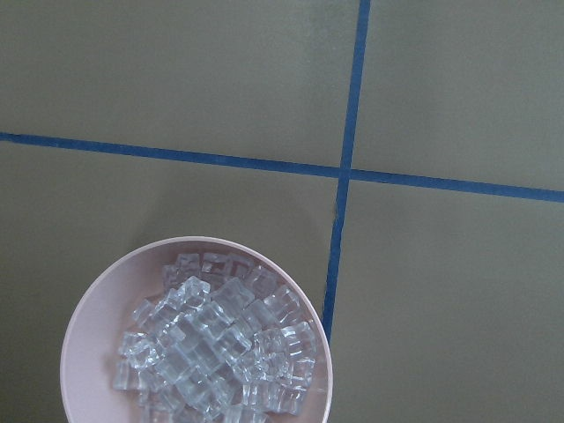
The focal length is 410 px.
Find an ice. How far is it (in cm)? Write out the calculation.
Position in the image: (261, 279)
Endpoints: (251, 271), (273, 293)
Apparent size = √((273 - 251)² + (293 - 271)²) = 31 px
True size ≈ 2.5 cm
Distance from the camera = focal length × true size / apparent size = 410 × 2.5 / 31 = 33.1 cm
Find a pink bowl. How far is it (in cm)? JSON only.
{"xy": [100, 317], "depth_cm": 33.2}
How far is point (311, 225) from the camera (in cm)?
39.0
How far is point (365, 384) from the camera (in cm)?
38.0
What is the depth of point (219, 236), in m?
0.397
